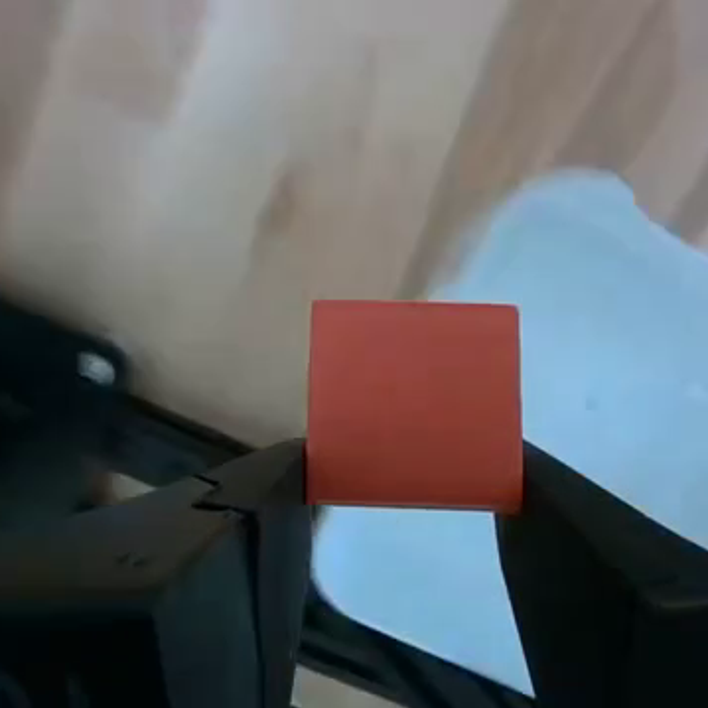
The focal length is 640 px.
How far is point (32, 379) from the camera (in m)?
0.23
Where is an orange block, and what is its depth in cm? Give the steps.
Location: (415, 397)
Endpoints: (310, 401), (519, 409)
Apparent size = √((519 − 310)² + (409 − 401)²) = 209 px
Real size ≈ 2.8 cm
Distance from the camera = focal length × real size ÷ apparent size = 640 × 2.8 ÷ 209 = 8.6 cm
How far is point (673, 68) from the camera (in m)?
0.22
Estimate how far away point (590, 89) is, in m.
0.22
